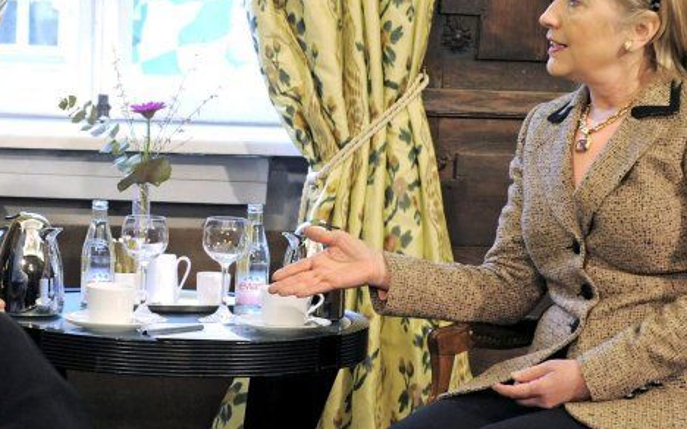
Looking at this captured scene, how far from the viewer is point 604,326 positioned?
2535 millimetres

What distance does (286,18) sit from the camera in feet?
11.4

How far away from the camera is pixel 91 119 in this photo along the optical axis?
3007 millimetres

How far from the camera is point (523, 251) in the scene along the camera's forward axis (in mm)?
2801

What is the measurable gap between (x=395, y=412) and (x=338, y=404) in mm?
152

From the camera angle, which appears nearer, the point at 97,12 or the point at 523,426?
the point at 523,426

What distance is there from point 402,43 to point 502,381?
46.1 inches

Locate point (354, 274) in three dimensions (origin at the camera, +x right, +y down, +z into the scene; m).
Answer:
(0.02, 0.11, 2.70)

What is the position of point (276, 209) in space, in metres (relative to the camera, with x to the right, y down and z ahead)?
(-0.16, -0.01, 3.65)

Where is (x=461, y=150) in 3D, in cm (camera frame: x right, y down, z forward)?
(28, -15, 363)

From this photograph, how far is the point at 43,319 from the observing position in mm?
2628

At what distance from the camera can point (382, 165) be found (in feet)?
11.4

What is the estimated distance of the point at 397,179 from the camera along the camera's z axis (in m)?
3.49

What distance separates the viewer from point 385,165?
3.50m

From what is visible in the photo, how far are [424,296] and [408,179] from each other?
796 mm

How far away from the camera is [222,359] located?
251cm

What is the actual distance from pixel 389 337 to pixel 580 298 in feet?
3.29

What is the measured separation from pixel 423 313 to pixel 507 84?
106 centimetres

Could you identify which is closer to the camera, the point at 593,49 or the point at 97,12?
the point at 593,49

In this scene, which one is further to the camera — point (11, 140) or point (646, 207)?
point (11, 140)

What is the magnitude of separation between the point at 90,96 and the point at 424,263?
1.24 m
